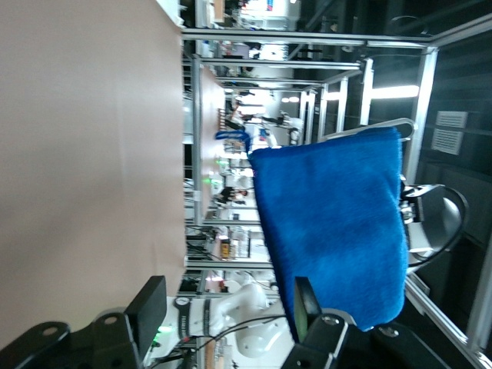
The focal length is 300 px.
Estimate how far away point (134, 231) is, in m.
0.840
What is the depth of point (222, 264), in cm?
179.4
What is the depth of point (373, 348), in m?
0.102
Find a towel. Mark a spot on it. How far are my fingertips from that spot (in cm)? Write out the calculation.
Where the fingertips would meet: pixel (229, 300), depth ~ 16.4 cm
Towel: pixel (328, 195), depth ~ 22.4 cm
Ahead = object depth - fingertip depth = 22.4 - 16.4 = 6.0 cm
Right of the fingertips ~ 7.1 cm
Down from the fingertips ~ -5.6 cm
Straight-line distance = sqrt(ahead**2 + right**2 + down**2) = sqrt(6.0**2 + 7.1**2 + (-5.6)**2) = 10.9 cm
